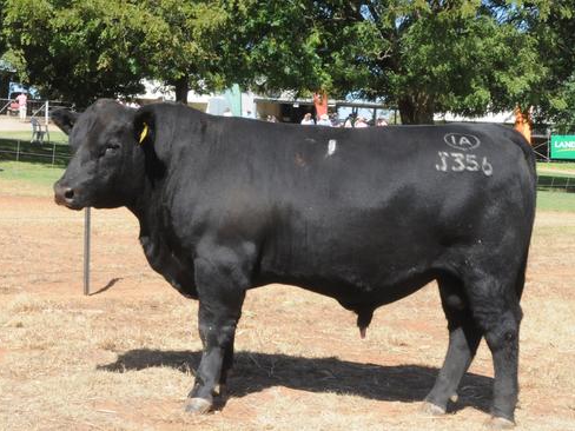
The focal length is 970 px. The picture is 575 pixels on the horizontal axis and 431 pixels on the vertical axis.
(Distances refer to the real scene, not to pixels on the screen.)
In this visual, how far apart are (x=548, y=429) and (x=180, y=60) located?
71.9ft

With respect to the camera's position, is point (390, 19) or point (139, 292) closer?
point (139, 292)

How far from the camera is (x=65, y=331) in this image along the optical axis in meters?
7.77

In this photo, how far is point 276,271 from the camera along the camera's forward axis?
5.99m

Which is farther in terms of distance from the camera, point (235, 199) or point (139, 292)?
point (139, 292)

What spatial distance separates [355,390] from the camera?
6675 mm

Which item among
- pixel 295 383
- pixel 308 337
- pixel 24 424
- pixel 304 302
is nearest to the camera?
pixel 24 424

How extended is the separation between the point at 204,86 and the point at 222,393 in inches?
1022

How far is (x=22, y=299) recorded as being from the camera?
28.9ft

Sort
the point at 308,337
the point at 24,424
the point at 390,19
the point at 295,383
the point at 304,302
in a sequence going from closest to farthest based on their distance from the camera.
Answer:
the point at 24,424, the point at 295,383, the point at 308,337, the point at 304,302, the point at 390,19

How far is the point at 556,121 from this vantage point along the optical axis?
31.6 metres

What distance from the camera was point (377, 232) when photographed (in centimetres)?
589

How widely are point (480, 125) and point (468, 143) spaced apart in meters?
0.32

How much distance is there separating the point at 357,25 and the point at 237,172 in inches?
902

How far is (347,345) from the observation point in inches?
321

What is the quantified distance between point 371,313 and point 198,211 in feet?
4.26

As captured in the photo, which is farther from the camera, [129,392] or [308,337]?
[308,337]

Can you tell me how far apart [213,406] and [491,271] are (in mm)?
1894

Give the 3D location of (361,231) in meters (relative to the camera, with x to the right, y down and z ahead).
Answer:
(0.45, 0.10, 5.89)

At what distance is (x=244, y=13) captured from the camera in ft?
90.1

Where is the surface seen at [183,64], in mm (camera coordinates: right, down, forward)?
(-2904, -4217, 27092)

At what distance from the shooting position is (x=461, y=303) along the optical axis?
615cm

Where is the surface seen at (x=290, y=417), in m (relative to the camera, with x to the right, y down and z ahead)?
(0.02, 1.22, 5.89)
